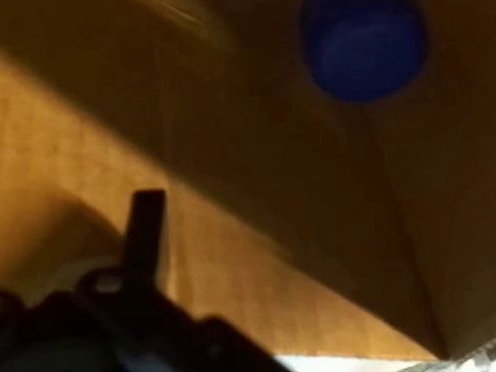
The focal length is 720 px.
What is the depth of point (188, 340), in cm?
9.6
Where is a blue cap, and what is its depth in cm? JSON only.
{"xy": [364, 30], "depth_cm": 17.6}
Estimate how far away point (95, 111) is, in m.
0.16
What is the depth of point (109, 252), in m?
0.14
